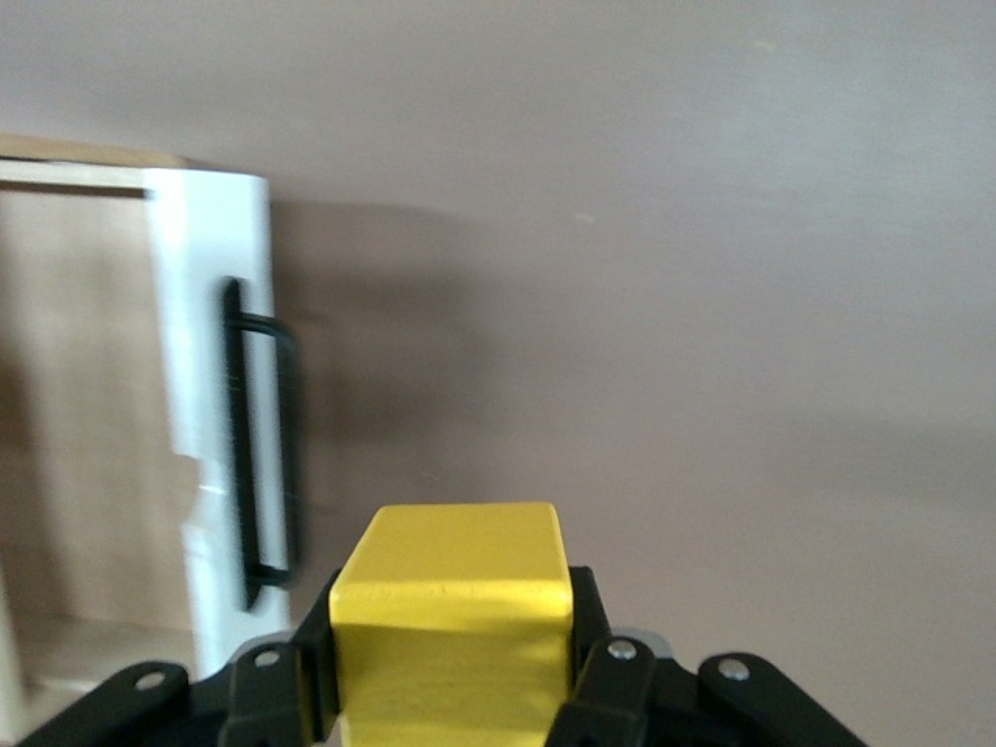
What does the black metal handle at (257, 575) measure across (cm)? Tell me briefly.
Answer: I'd say 3.7 cm.
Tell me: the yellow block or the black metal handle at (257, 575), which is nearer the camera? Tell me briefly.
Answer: That would be the yellow block.
